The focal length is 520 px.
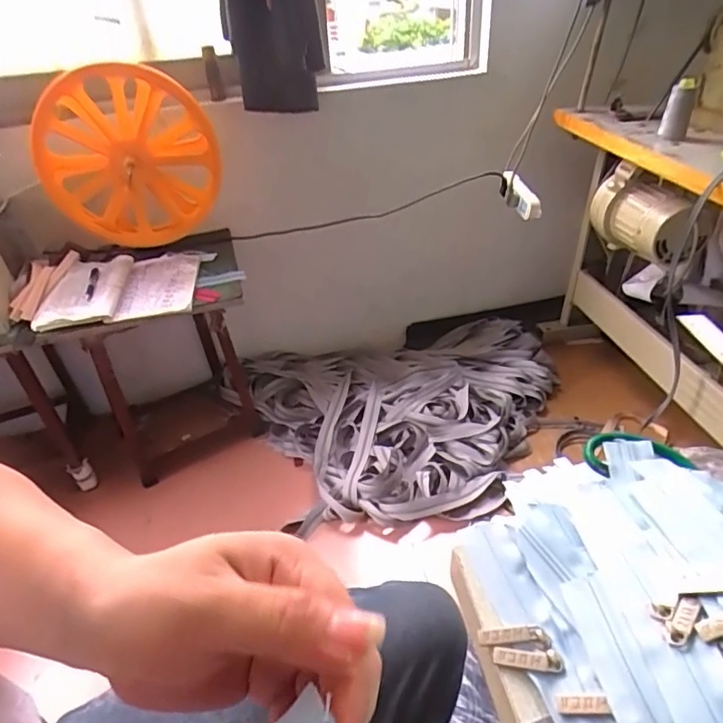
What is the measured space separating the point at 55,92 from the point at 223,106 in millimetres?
320

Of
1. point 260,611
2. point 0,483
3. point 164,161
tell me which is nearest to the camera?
point 260,611

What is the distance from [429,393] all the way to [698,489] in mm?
1077

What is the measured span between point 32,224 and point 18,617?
1123 millimetres

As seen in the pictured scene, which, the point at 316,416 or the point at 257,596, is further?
the point at 316,416

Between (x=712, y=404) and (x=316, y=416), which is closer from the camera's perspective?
(x=712, y=404)

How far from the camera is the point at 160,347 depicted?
1394mm

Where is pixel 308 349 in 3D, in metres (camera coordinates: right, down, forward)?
(-0.190, -0.042, 1.891)

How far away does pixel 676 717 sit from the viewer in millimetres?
245

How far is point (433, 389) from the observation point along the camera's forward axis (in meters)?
1.44

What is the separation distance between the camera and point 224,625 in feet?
0.62

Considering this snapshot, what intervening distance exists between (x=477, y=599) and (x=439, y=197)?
114.7 centimetres

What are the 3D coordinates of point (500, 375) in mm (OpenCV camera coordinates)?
(400, 40, 1509)

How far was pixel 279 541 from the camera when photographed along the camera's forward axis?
222 mm

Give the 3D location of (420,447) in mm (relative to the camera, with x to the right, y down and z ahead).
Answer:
(150, 220, 1334)

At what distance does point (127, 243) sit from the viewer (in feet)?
3.73

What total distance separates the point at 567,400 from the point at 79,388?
1365 mm

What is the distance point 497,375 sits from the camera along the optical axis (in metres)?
1.51

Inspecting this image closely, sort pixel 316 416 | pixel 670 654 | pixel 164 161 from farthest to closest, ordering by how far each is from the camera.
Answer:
pixel 316 416 → pixel 164 161 → pixel 670 654

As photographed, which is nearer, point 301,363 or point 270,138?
point 270,138

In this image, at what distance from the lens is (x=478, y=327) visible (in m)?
1.70

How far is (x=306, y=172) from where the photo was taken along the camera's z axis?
1.23m

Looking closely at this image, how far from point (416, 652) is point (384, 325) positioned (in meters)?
1.30
